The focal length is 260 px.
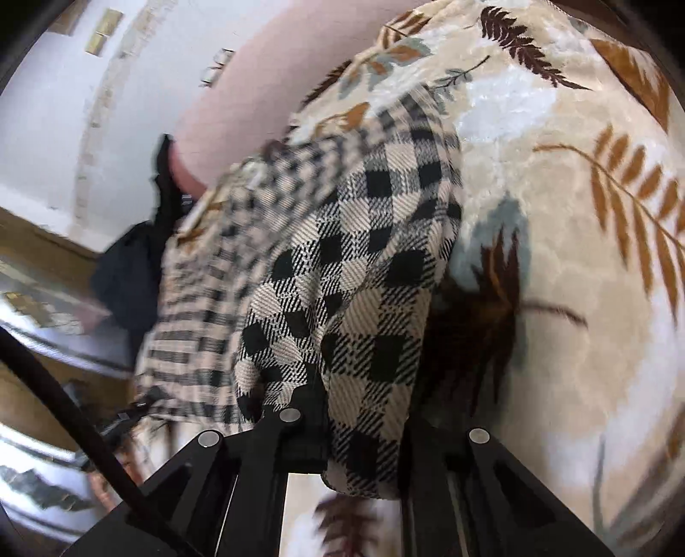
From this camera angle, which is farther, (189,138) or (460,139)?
(189,138)

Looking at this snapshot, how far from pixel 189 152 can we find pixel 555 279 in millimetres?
679

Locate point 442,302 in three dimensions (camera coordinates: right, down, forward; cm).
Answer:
(6.2, 0.4, 14.8)

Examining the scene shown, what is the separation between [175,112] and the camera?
537mm

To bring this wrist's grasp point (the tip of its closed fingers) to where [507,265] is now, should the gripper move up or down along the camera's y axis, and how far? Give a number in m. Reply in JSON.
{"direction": "up", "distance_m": 0.053}

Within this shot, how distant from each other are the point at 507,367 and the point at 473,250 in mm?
72

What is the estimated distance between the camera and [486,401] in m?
0.112

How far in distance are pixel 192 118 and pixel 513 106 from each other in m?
0.627

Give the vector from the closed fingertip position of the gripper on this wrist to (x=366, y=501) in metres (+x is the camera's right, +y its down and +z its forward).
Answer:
(0.017, 0.095, 0.001)

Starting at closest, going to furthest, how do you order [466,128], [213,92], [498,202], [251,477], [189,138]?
[251,477]
[498,202]
[466,128]
[213,92]
[189,138]

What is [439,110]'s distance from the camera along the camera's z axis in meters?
0.186

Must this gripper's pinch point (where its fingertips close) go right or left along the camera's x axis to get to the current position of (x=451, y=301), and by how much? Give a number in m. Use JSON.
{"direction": "right", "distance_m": 0.065}

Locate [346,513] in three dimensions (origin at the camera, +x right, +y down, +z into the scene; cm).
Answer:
(0.5, 14.8, 13.3)

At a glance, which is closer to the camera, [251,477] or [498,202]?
[251,477]

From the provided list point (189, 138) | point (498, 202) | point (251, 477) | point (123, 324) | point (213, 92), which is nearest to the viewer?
point (251, 477)

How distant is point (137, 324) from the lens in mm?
564

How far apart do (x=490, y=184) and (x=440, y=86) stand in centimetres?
15.0

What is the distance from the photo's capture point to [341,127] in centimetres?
28.7

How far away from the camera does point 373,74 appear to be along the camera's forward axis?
28.9 centimetres

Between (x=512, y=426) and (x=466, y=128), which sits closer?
(x=512, y=426)

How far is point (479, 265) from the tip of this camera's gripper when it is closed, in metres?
0.098

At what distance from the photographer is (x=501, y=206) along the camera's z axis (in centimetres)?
13.4

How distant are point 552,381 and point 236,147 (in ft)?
1.993

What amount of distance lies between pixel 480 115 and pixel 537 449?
235 millimetres

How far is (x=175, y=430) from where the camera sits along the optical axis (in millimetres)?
336

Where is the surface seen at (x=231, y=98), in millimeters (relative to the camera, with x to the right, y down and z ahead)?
(-216, -397, 389)

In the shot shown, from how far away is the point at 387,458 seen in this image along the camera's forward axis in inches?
2.65
